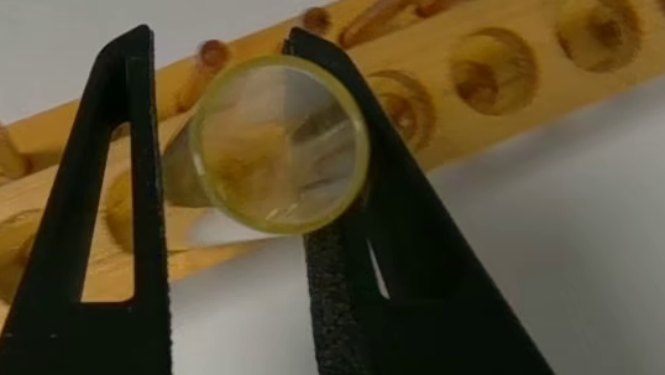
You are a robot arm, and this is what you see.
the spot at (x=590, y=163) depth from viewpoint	30.4 centimeters
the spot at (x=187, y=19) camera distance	27.1 centimeters
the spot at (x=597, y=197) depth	30.3 centimeters
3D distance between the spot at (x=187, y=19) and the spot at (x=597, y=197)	15.5 centimeters
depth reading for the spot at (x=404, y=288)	10.1 centimeters
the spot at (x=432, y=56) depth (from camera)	19.6 centimeters
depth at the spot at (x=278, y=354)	26.7 centimeters
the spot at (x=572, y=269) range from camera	29.7 centimeters
